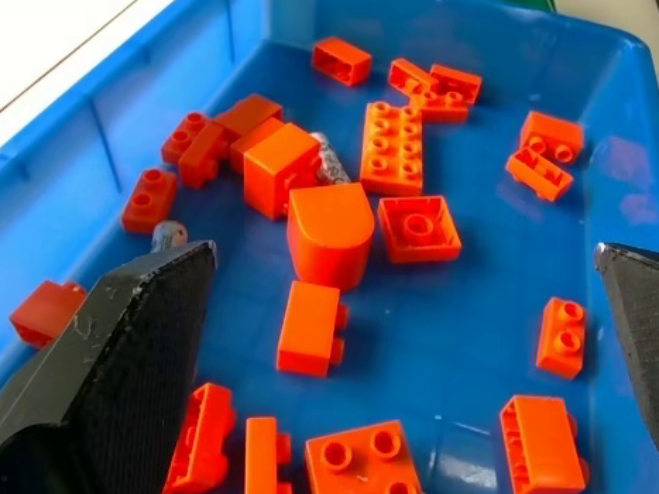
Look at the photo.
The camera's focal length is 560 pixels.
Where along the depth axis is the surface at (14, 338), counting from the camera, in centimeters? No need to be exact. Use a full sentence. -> The surface at (14, 338) has a depth from the camera of 20 centimeters.
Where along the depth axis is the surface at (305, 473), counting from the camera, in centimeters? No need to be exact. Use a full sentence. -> The surface at (305, 473) has a depth from the camera of 18 centimeters.
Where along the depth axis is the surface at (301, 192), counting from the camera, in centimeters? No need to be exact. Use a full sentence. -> The surface at (301, 192) has a depth from the camera of 22 centimeters.
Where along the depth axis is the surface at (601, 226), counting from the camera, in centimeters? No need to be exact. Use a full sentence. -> The surface at (601, 226) has a depth from the camera of 25 centimeters.
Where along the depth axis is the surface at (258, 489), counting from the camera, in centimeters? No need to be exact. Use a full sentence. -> The surface at (258, 489) has a depth from the camera of 16 centimeters.
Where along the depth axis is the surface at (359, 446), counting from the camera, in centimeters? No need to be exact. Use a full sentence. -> The surface at (359, 446) has a depth from the camera of 17 centimeters.
